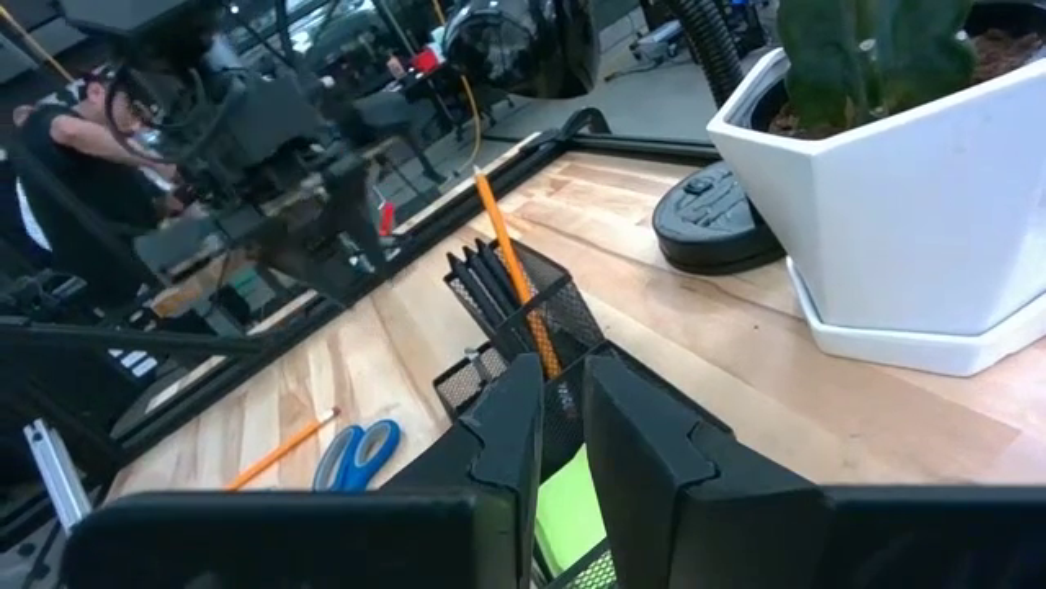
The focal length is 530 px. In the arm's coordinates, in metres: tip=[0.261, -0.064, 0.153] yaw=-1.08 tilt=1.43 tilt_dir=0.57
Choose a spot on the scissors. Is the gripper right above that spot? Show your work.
Scissors: at (357, 455)
Where the gripper would land: below the image
Offset right in the image ≈ -0.247 m
Offset up in the image ≈ 0.213 m
Image right, in the arm's axes = (cos(yaw), sin(yaw)) = (cos(-1.08), sin(-1.08)) = (0.471, -0.882)
Image up, in the arm's axes = (-sin(yaw), cos(yaw)) = (0.882, 0.471)
Move = offset right × image right + offset up × image up = -0.247 × (0.471, -0.882) + 0.213 × (0.882, 0.471) = (0.072, 0.318) m
Goal = tip + move = (0.261, -0.064) + (0.072, 0.318) = (0.333, 0.254) m
Distance to move = √(0.072² + 0.318²) = 0.326 m
Lined up (within 0.02 m)? 0.326 ≥ 0.02, so no
